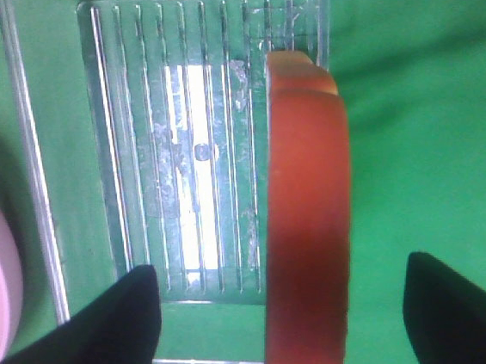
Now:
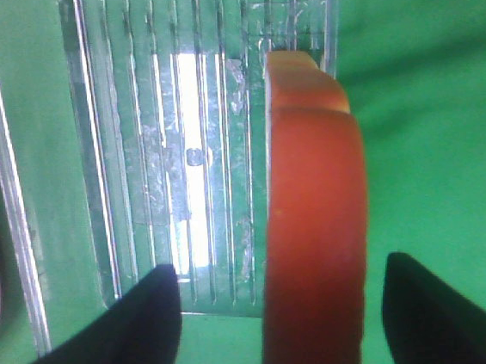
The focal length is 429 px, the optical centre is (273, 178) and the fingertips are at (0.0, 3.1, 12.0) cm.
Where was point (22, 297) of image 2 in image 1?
[47, 283]
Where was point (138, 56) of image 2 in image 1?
[150, 59]
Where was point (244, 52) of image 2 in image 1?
[247, 54]
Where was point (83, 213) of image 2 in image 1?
[100, 208]
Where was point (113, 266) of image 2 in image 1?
[127, 258]
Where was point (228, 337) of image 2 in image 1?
[235, 323]
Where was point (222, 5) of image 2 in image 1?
[225, 11]
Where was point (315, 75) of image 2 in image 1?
[309, 67]
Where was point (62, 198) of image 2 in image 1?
[81, 193]
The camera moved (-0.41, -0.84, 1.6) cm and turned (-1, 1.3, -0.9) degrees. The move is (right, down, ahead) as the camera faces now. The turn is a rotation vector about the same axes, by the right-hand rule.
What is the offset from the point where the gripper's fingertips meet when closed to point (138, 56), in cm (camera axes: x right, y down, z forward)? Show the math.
In image 1: (150, 59)
Lens distortion: small
Corrected for the turn = (150, 59) rotated by (1, -1.3, 0.9) degrees = (141, 48)
Shift in y = 48 - 56 = -8 px, too small to triangulate
Depth by eye ≈ 20.8 cm
Right of the camera = (x - centre x) × depth / focal length = (138 - 273) × 20.8 / 429 = -6.5 cm
Down from the camera = (y - centre y) × depth / focal length = (56 - 178) × 20.8 / 429 = -5.9 cm
Offset = (right, down, depth) - fingertips = (-6.5, -5.9, 20.8) - (0.0, 3.1, 12.0) = (-6.5, -9.0, 8.8) cm
Would the fingertips close on that exact spot? no
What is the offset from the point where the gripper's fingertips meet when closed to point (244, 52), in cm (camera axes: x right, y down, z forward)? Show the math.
In image 1: (247, 54)
Lens distortion: small
Corrected for the turn = (247, 54) rotated by (1, -1.3, 0.9) degrees = (239, 45)
Shift in y = 45 - 52 = -7 px, too small to triangulate
Depth by eye ≈ 20.3 cm
Right of the camera = (x - centre x) × depth / focal length = (244 - 273) × 20.3 / 429 = -1.4 cm
Down from the camera = (y - centre y) × depth / focal length = (52 - 178) × 20.3 / 429 = -6.0 cm
Offset = (right, down, depth) - fingertips = (-1.4, -6.0, 20.3) - (0.0, 3.1, 12.0) = (-1.4, -9.1, 8.3) cm
Would the fingertips close on that exact spot? no
